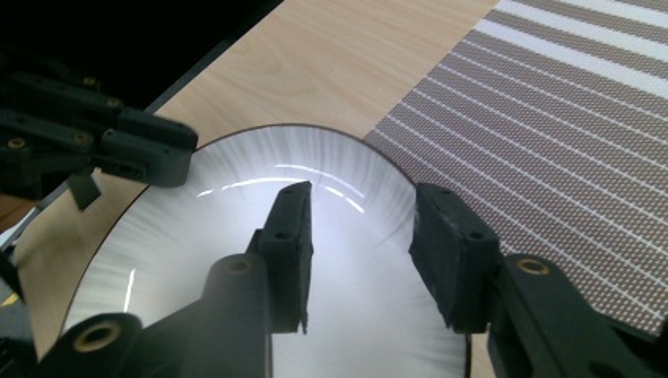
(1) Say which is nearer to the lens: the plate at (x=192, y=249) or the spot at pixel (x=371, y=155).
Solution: In the depth comparison of the plate at (x=192, y=249) and the spot at pixel (x=371, y=155), the closer one is the spot at pixel (x=371, y=155).
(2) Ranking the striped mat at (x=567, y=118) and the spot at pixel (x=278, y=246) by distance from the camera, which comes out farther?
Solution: Out of the striped mat at (x=567, y=118) and the spot at pixel (x=278, y=246), the one further from the camera is the striped mat at (x=567, y=118).
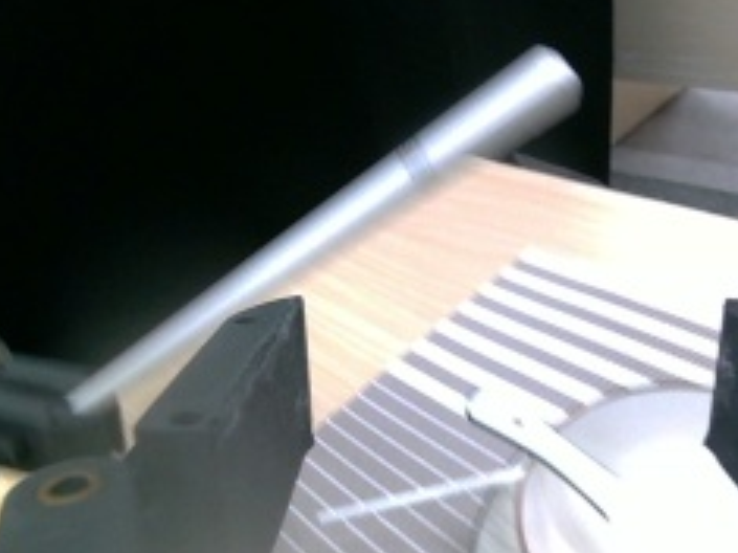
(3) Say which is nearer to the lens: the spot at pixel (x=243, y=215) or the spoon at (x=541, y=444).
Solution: In the depth comparison of the spot at pixel (x=243, y=215) and the spoon at (x=541, y=444), the closer one is the spoon at (x=541, y=444).
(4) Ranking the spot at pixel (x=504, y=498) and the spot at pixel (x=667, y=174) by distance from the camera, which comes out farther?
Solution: Out of the spot at pixel (x=504, y=498) and the spot at pixel (x=667, y=174), the one further from the camera is the spot at pixel (x=667, y=174).
